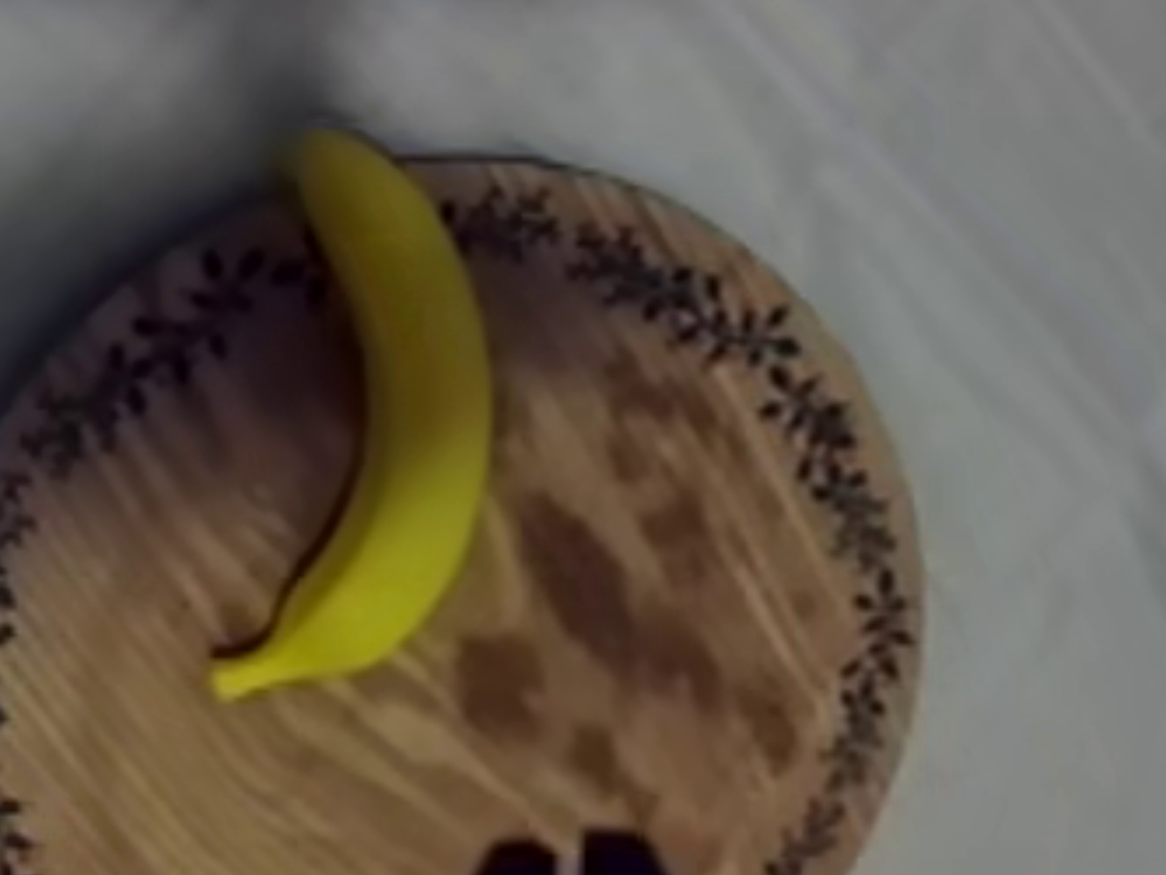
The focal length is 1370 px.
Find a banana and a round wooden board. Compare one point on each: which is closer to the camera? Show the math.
Banana: at (369, 589), depth ≈ 33.1 cm
Round wooden board: at (211, 852), depth ≈ 36.7 cm
Depths: 33.1 < 36.7
Answer: banana
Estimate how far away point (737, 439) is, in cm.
38.9
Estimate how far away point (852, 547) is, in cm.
41.2
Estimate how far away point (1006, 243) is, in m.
0.413
